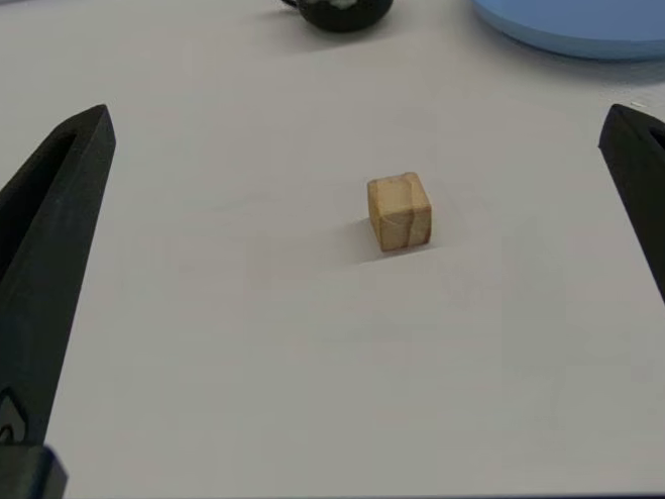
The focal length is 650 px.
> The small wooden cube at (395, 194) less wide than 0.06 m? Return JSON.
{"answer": true}
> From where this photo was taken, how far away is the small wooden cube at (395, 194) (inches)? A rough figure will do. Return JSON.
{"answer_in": 12}
